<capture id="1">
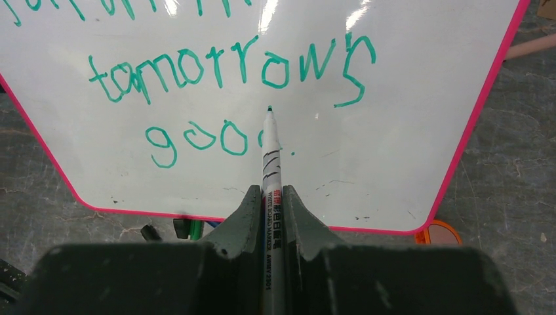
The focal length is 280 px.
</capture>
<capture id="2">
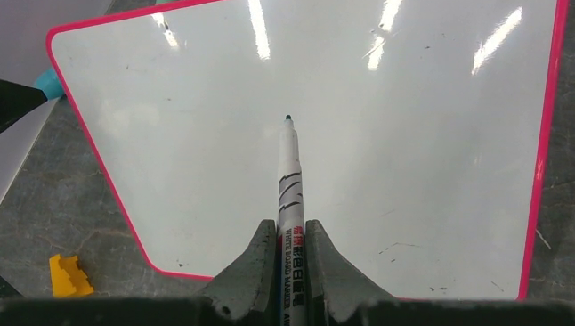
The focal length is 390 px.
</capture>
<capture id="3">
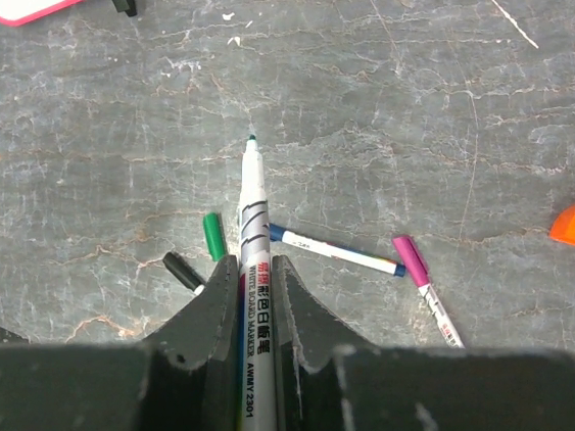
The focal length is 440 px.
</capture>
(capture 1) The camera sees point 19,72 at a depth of 25.3 cm.
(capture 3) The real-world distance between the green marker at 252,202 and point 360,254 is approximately 21.7 cm.
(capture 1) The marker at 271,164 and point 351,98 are 11.6 cm apart.
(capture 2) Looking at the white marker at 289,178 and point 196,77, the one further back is point 196,77.
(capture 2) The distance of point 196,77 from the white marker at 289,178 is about 20.9 cm.
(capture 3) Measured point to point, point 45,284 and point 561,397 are 47.3 cm apart.
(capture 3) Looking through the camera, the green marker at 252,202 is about 15.3 cm away.
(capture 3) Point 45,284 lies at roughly 42.4 cm from the camera.
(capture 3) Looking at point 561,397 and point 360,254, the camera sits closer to point 561,397.
